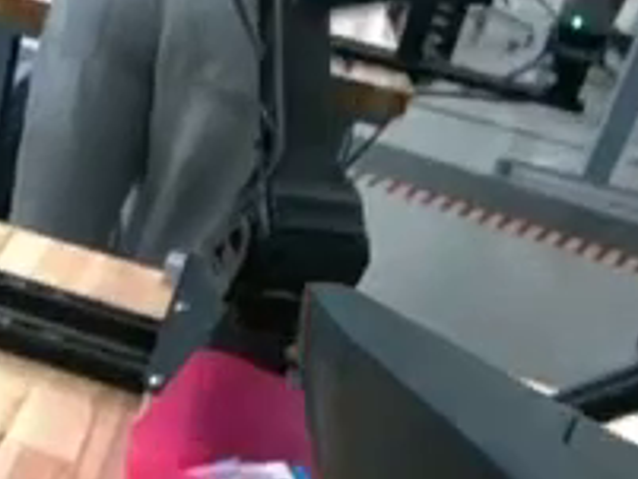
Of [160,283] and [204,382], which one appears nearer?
[204,382]

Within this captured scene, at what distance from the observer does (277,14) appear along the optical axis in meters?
0.66

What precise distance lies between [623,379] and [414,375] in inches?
24.53

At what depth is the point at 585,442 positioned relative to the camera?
80 mm

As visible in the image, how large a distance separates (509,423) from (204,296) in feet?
2.22

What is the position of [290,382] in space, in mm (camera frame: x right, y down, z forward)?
(-21, 88, 663)

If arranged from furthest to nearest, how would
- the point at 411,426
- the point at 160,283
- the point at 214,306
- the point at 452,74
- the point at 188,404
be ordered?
the point at 452,74 > the point at 160,283 > the point at 214,306 > the point at 188,404 > the point at 411,426

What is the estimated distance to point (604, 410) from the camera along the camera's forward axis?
2.256 ft

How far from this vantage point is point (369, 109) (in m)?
1.70

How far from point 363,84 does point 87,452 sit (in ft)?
3.68

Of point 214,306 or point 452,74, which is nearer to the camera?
point 214,306

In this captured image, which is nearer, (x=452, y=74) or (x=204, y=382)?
(x=204, y=382)

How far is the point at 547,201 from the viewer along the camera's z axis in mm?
3999

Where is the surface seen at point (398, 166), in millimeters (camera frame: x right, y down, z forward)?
(267, -271, 3928)

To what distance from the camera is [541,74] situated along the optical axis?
1.89 metres

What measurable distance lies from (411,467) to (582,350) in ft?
9.86

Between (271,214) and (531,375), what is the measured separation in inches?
88.56

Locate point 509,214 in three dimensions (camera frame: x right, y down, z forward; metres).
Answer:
(0.624, -0.096, 3.817)

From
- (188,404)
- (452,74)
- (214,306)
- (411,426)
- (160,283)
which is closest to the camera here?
(411,426)

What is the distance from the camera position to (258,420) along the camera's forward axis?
643 millimetres

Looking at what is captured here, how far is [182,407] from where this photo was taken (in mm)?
602

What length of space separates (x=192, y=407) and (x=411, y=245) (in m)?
2.76

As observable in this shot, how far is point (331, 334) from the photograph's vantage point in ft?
0.33
